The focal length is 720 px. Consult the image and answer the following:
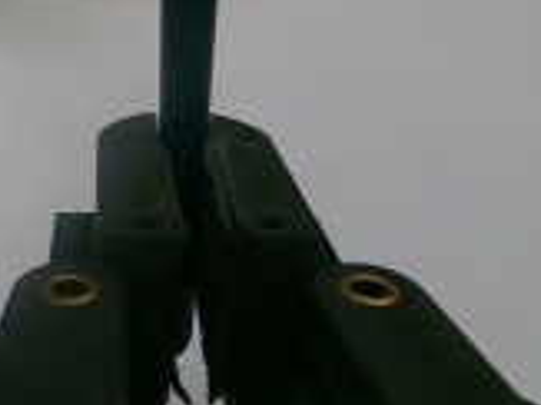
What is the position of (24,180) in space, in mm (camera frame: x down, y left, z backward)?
(-6, 67, -191)

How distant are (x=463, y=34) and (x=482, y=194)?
9.3cm

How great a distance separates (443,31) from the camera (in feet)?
0.986

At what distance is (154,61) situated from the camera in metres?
0.242

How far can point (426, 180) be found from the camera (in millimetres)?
233

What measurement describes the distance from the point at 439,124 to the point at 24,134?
0.449 feet

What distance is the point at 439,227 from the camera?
0.722ft

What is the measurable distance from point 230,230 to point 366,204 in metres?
0.144

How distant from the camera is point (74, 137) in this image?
20.7 centimetres

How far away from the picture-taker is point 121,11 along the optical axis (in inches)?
10.21

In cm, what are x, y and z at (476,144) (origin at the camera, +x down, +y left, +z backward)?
(-1.9, -6.5, -25.2)

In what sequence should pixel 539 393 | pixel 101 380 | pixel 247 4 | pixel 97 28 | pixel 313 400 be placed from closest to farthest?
pixel 101 380 < pixel 313 400 < pixel 539 393 < pixel 97 28 < pixel 247 4

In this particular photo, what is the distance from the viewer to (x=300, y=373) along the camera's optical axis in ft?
0.270

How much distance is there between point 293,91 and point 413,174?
48mm

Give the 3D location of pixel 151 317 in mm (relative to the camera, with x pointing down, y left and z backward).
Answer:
(12, 13, -76)

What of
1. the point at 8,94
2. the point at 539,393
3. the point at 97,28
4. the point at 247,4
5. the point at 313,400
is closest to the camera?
the point at 313,400

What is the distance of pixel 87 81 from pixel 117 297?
170 mm

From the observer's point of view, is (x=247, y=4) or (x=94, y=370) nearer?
(x=94, y=370)

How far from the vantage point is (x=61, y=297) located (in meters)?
0.068

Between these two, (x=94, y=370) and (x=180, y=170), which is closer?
(x=94, y=370)

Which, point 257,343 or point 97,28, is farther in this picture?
point 97,28

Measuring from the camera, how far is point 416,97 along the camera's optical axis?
26.4 cm
